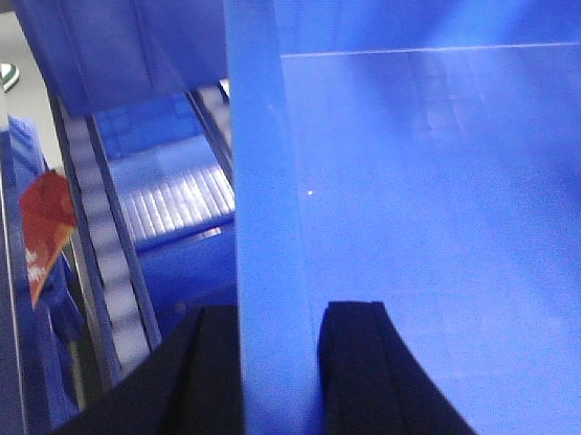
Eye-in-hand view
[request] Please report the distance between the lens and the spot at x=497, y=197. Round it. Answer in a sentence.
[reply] The spot at x=497, y=197 lies at roughly 31 cm from the camera.
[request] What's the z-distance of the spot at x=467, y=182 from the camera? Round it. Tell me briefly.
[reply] The spot at x=467, y=182 sits 32 cm from the camera.
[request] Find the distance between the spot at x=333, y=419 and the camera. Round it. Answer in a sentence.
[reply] The estimated depth of the spot at x=333, y=419 from the camera is 8 cm.
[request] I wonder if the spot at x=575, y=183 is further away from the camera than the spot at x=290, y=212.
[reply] yes
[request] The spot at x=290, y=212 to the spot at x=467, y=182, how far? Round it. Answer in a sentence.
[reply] The actual distance between the spot at x=290, y=212 and the spot at x=467, y=182 is close to 20 cm.
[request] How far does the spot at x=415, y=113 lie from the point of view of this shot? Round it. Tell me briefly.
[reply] The depth of the spot at x=415, y=113 is 34 cm.
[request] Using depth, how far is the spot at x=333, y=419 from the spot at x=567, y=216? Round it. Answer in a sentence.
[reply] The Euclidean distance from the spot at x=333, y=419 to the spot at x=567, y=216 measures 28 cm.
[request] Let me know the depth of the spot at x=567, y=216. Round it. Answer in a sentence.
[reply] The distance from the camera to the spot at x=567, y=216 comes out to 31 cm.
